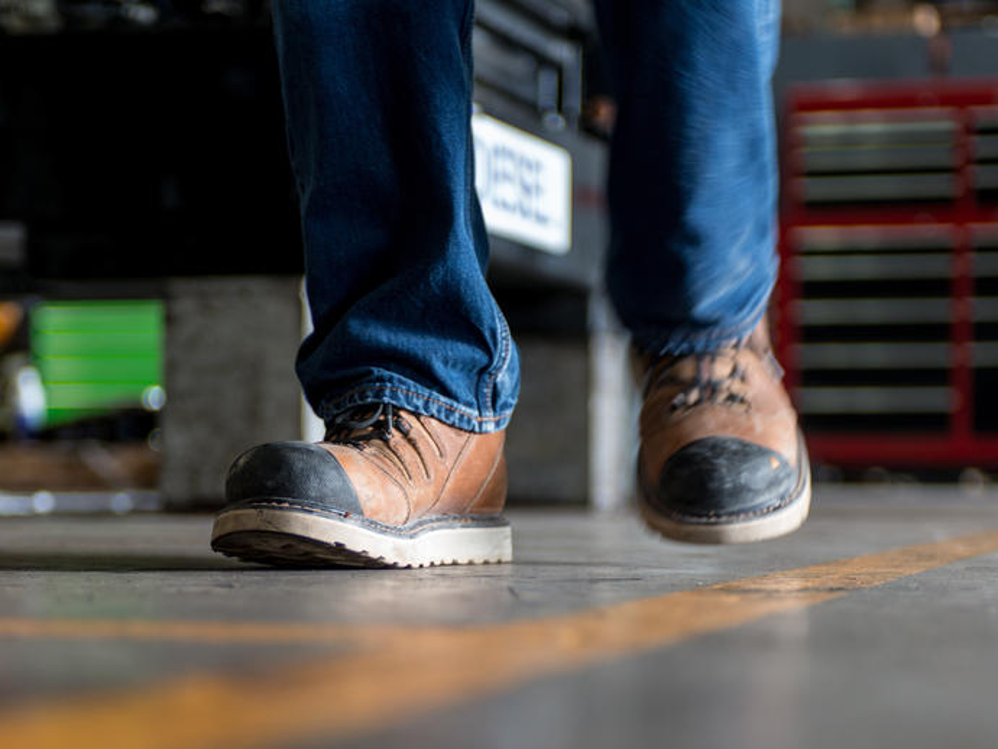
depth of the black rubber toe cap at (291,477) = 1.75 meters.
sensor-to-white rubber outsole at (353,540) distance = 1.76 meters.
Distance (the jeans cuff at (414,405), the brown leather work boot at (370,495)) = 0.12 meters.
the brown leather work boot at (370,495) camera distance = 1.79 meters.
estimated depth of point (368,107) = 1.92 meters.
